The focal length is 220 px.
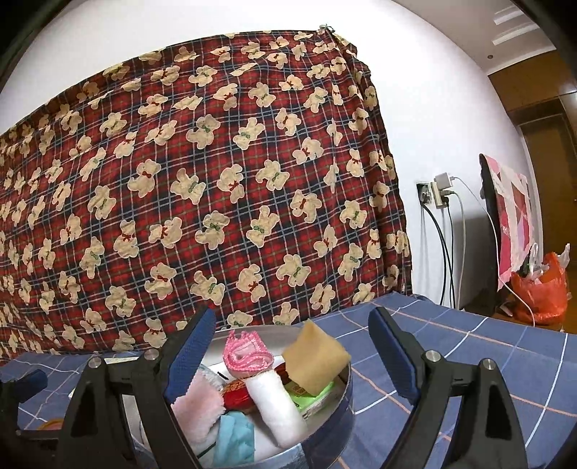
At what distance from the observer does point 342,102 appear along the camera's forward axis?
1.711 ft

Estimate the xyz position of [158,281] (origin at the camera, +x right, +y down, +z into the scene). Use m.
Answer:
(-0.264, 0.066, 0.382)

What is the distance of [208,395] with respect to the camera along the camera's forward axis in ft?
0.54

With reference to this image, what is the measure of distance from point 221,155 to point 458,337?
559 millimetres

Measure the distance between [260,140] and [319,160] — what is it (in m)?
0.14

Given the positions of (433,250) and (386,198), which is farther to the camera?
(433,250)

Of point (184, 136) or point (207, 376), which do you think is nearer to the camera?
point (207, 376)

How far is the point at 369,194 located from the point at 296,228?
22.7 cm

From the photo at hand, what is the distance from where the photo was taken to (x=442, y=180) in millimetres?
610

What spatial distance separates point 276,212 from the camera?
46.8cm

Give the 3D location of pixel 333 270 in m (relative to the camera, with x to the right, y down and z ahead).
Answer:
(0.100, 0.050, 0.514)

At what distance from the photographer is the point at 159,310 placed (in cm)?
38.6

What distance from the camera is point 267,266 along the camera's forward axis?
0.47 meters

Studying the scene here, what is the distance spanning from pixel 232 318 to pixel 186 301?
0.10 meters

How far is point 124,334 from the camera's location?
35.5cm

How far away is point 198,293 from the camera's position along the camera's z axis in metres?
0.42

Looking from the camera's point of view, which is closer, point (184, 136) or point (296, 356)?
point (296, 356)

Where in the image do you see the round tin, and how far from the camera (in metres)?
(324, 433), 0.116 metres
